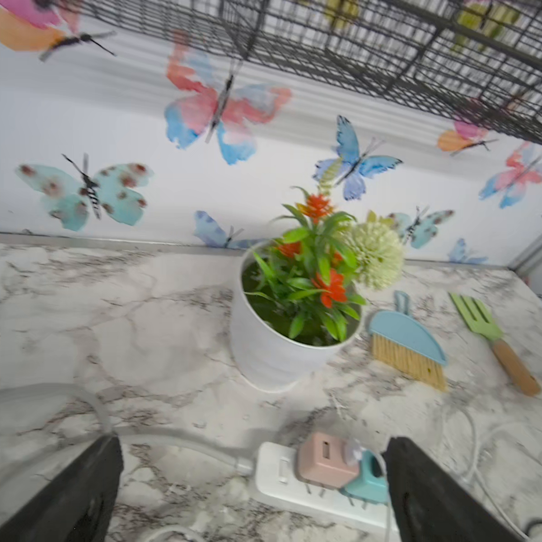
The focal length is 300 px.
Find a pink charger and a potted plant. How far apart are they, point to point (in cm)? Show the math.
Pink charger: pixel (323, 467), depth ≈ 24.9 cm
Potted plant: pixel (296, 303), depth ≈ 25.7 cm
Gap in the image plane ≈ 12.7 cm
Depth gap = 25.7 - 24.9 = 0.8 cm
Distance = √(gap in the image plane² + depth gap²) = √(12.7² + 0.8²) = 12.7 cm
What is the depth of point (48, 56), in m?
0.29
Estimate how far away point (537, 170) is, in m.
0.54
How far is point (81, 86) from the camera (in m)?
0.31
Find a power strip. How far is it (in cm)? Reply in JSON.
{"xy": [278, 488], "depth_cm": 26.7}
